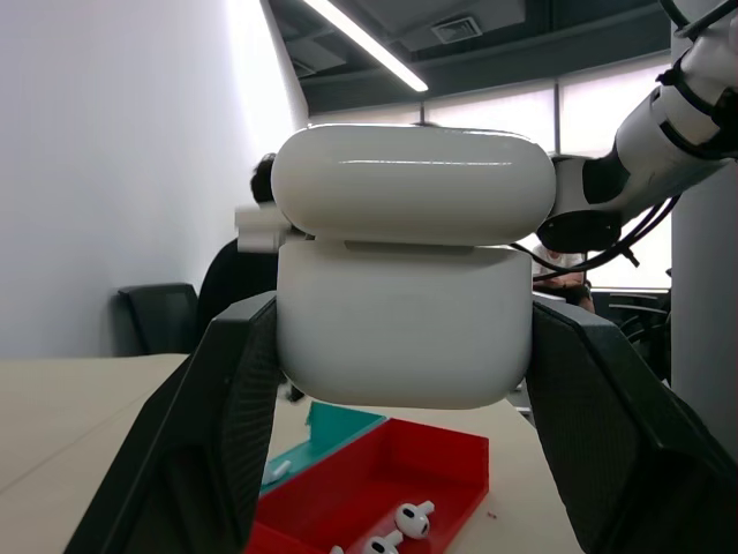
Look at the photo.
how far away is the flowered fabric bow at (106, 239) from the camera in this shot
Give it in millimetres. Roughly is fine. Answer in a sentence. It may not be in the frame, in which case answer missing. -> missing
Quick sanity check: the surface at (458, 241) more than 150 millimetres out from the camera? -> no
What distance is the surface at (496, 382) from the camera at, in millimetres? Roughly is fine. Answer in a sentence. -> The camera sees the surface at (496, 382) at a depth of 83 millimetres.
